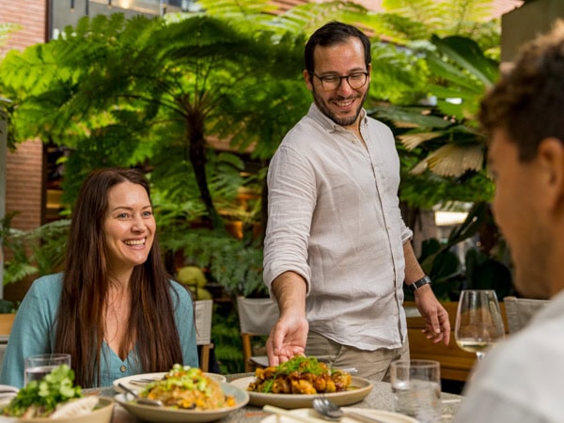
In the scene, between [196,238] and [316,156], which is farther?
[196,238]

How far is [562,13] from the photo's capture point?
133 inches

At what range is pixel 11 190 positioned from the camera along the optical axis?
8406 mm

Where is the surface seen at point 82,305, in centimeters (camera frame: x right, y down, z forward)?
(-60, 28, 227)

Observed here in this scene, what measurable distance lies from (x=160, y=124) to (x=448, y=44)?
101 inches

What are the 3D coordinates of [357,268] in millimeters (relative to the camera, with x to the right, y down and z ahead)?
(230, 173, 2307)

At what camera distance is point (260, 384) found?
164 cm

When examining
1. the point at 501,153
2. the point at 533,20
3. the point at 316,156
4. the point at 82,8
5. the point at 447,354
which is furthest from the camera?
the point at 82,8

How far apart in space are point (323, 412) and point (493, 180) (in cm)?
453

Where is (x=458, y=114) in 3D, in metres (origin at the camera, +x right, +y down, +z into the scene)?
(1.36, -0.75, 5.85)

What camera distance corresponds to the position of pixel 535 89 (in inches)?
28.0

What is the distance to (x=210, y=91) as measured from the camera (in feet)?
20.5

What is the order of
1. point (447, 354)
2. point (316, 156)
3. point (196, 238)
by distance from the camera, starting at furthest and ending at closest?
point (196, 238) → point (447, 354) → point (316, 156)

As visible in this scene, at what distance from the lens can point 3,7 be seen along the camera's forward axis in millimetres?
8367

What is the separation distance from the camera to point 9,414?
52.6 inches

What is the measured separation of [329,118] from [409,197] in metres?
4.78

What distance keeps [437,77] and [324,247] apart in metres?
6.83

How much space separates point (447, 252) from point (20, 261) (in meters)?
3.79

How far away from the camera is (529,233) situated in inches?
28.5

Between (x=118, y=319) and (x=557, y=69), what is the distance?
1833 mm

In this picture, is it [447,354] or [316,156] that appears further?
[447,354]

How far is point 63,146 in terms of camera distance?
28.1 ft

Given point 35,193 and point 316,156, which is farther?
point 35,193
